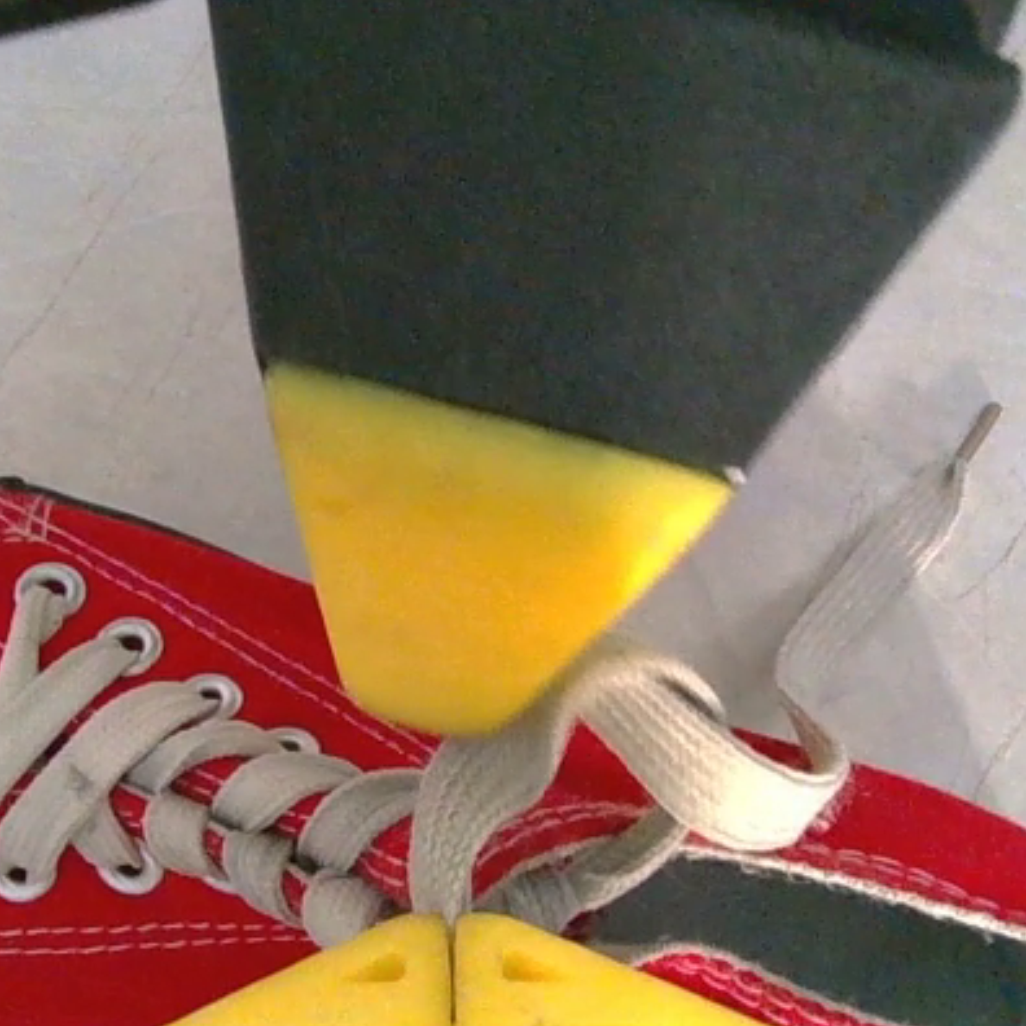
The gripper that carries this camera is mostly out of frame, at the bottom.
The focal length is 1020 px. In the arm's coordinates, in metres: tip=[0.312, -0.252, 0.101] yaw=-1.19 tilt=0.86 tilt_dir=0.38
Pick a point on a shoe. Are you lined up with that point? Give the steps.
Shoe: pixel (9, 770)
Where the gripper would land if it went straight down: (457, 1000)
Error right in the picture ≈ -0.060 m
Error up in the picture ≈ 0.028 m
Picture right, in the arm's axes = (cos(yaw), sin(yaw)) = (cos(-1.19), sin(-1.19)) = (0.372, -0.928)
Picture up, in the arm's axes = (-sin(yaw), cos(yaw)) = (0.928, 0.372)
Move = error right × picture right + error up × picture up = -0.060 × (0.372, -0.928) + 0.028 × (0.928, 0.372) = (0.004, 0.066) m
Target = tip + move = (0.312, -0.252) + (0.004, 0.066) = (0.316, -0.186) m
Distance to move = √(0.004² + 0.066²) = 0.066 m
Lined up (within 0.02 m)? 0.066 ≥ 0.02, so no
